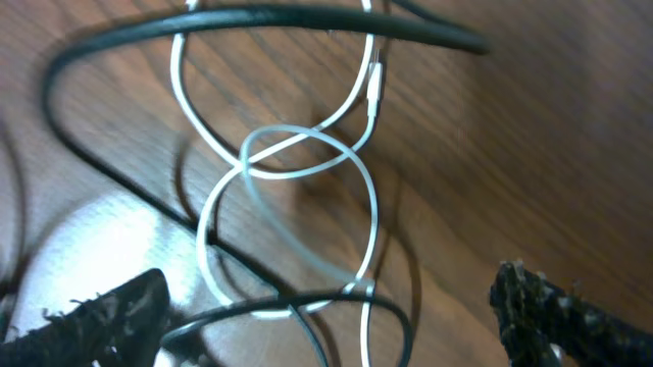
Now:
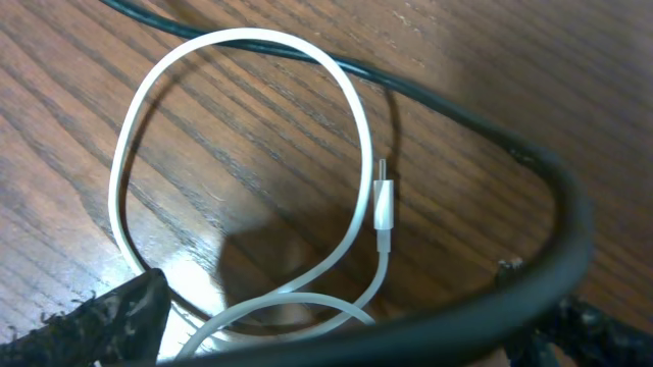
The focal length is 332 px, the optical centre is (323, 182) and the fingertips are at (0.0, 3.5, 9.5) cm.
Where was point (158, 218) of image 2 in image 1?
[210, 83]
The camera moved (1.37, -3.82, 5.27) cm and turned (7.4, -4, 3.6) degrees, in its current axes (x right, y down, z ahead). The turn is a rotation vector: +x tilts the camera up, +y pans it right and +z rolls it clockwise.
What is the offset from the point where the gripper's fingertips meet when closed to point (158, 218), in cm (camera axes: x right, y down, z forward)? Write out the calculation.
Same point in image 1: (210, 83)
Lens distortion: small
Without the rotation = (210, 83) rotated by (-7.4, 4, -3.6) degrees = (234, 136)
Shift in y = 136 - 218 = -82 px
Pixels from centre = 136 - 182 = -46 px
Depth = (focal length · move down - pixels from centre · move ahead) / shift = (332 · (-3.82) - (-46) · 5.27) / (-82) = (-1268.24 - (-242.42)) / (-82) = -1025.82 / (-82) = 12.5 cm
Right of the camera = (x - centre x) · depth / focal length = (158 - 323) · 12.5 / 332 = -6.2 cm
Down from the camera = (y - centre y) · depth / focal length = (218 - 182) · 12.5 / 332 = 1.4 cm
From the fingertips = (right, down, depth) - fingertips = (-6.2, 1.4, 12.5) - (0.0, 3.5, 9.5) = (-6.2, -2.1, 3.0) cm
Between the fingers? no
